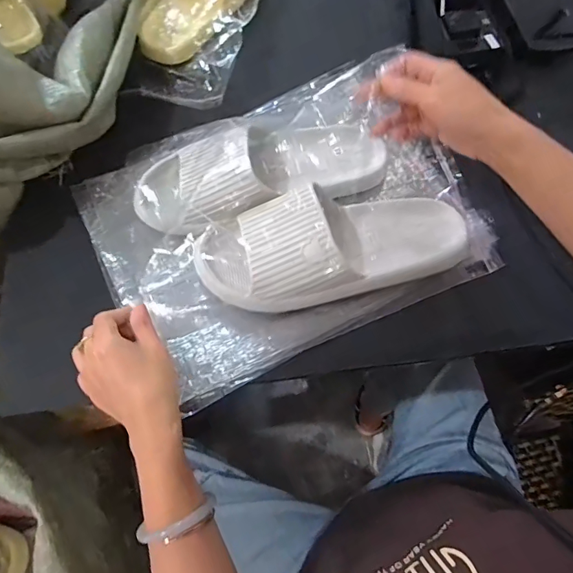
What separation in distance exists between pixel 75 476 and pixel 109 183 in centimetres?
37.4

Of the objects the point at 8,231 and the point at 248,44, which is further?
the point at 248,44

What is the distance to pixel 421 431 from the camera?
0.65 metres

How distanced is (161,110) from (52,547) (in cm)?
51.1

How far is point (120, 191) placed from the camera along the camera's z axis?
0.52 meters

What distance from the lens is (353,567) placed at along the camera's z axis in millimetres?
337

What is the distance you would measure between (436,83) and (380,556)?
0.39 metres

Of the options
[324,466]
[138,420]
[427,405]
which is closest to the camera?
[138,420]

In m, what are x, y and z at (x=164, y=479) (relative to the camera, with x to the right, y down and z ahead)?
(-0.094, 0.149, 0.337)

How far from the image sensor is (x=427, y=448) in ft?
2.04

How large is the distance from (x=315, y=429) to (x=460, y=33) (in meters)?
0.93

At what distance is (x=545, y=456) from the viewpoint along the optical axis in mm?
883

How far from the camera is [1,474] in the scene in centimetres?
46.1

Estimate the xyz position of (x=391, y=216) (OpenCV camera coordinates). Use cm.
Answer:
(11.5, -7.7, 47.7)

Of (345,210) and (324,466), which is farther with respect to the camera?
(324,466)

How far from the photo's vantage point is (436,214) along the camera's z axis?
47.6cm

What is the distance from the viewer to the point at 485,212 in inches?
19.34

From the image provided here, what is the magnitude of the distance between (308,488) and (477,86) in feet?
3.34

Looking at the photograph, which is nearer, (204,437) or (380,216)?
(380,216)

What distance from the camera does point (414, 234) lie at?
0.47 meters

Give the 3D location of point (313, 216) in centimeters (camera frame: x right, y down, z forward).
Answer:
(2.6, -6.7, 41.7)

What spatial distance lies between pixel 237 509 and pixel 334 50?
712 mm

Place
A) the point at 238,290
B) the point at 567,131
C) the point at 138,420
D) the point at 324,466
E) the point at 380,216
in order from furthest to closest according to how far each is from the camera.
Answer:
1. the point at 324,466
2. the point at 567,131
3. the point at 380,216
4. the point at 238,290
5. the point at 138,420
